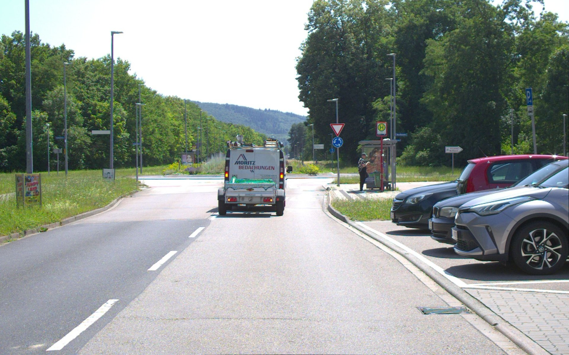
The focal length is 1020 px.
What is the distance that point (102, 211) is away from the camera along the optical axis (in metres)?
31.7

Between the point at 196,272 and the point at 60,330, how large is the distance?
470 cm

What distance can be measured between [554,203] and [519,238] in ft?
1.99

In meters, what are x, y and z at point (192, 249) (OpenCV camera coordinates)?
(-1.56, 1.31, 17.60)

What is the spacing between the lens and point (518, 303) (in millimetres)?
10656

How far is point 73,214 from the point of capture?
89.4 feet

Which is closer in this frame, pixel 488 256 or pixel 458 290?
pixel 458 290

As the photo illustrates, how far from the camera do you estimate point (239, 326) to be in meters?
9.47

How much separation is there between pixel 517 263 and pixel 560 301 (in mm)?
1898

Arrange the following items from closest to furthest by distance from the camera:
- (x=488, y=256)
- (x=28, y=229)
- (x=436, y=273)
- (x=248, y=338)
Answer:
(x=248, y=338), (x=488, y=256), (x=436, y=273), (x=28, y=229)

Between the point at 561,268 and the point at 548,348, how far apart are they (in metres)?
4.38

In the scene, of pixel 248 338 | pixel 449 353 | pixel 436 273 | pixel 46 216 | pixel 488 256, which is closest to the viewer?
pixel 449 353

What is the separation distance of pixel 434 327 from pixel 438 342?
79cm

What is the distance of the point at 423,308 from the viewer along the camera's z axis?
10686mm

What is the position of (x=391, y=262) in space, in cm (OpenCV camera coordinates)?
(162, 132, 1520)

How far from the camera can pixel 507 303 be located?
34.9 feet

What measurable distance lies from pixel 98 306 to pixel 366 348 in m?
3.60

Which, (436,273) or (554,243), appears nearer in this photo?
(554,243)

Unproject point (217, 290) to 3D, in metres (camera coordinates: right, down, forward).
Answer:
(-0.77, 1.38, 12.12)

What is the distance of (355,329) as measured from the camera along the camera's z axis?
9.35m

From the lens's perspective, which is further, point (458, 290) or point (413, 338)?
point (458, 290)

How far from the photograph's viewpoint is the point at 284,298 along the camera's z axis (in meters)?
11.4

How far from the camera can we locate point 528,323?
9393 millimetres
